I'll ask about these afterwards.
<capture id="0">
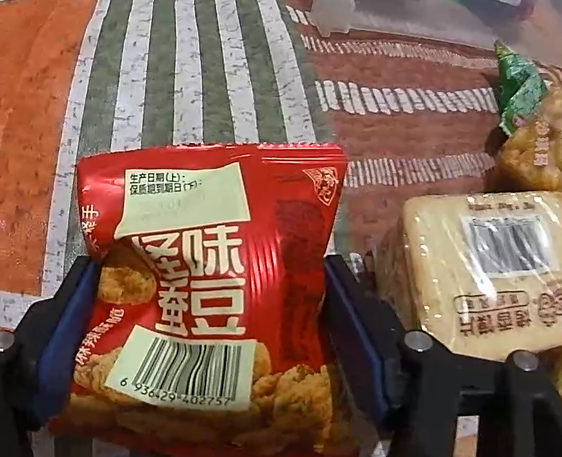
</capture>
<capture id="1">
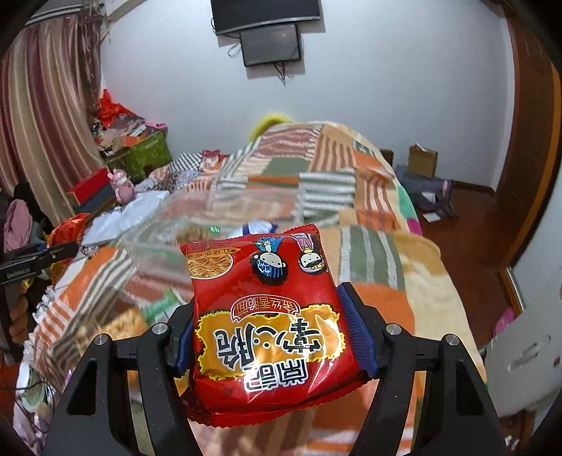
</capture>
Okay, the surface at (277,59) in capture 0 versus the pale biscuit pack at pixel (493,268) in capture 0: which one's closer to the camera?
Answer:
The pale biscuit pack at pixel (493,268) in capture 0.
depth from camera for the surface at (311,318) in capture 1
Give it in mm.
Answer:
87 millimeters.
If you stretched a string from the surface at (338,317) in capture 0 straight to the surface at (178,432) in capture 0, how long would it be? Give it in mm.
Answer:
49 millimeters.
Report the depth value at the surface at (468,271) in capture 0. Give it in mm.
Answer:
105 millimeters.
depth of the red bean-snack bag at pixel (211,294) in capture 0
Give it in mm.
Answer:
91 millimeters.
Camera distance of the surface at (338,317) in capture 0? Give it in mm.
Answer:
96 millimeters.
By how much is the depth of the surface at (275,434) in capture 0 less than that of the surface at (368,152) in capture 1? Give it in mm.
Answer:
597 millimeters.
